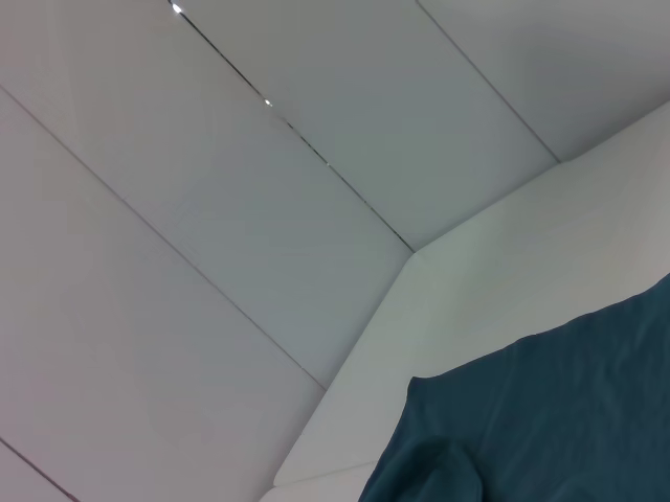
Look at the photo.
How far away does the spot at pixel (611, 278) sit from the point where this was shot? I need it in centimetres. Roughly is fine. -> Approximately 66 centimetres.
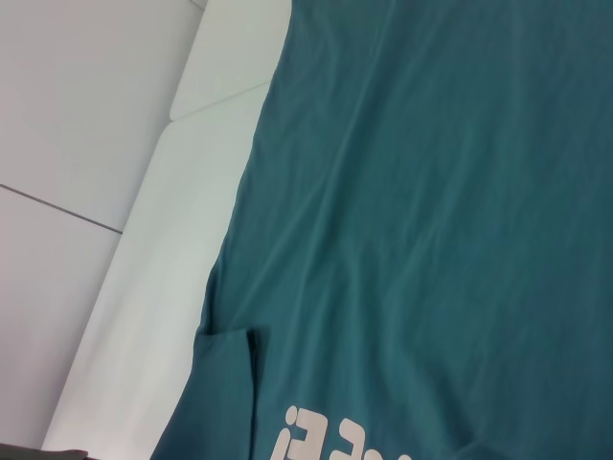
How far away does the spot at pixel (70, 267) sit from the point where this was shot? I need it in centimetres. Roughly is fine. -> Approximately 83 centimetres.
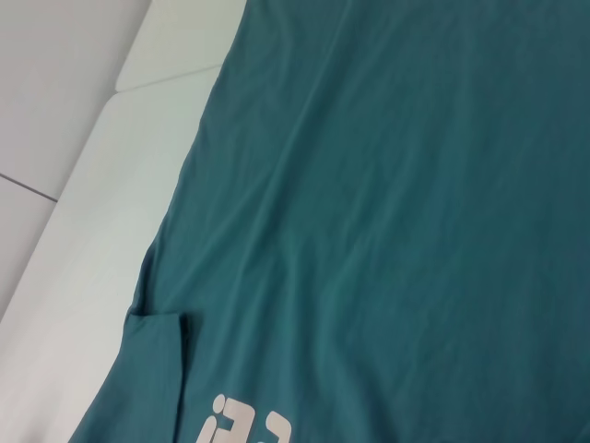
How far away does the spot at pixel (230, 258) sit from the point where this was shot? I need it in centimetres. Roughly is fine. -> Approximately 46 centimetres.
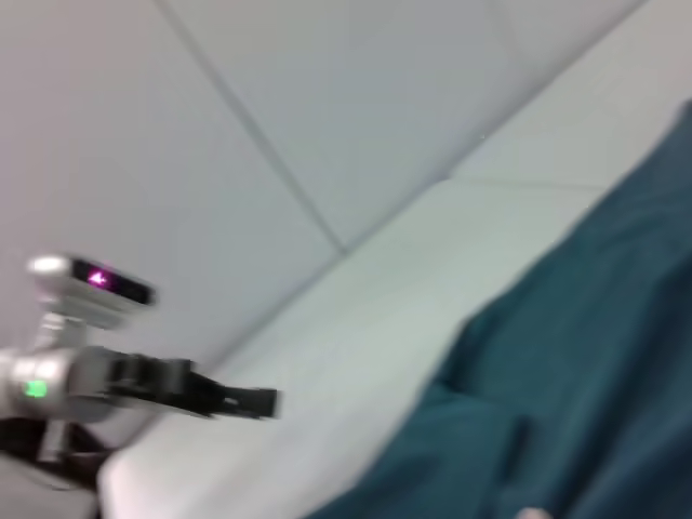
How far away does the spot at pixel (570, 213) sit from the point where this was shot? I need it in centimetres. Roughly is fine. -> Approximately 64 centimetres.
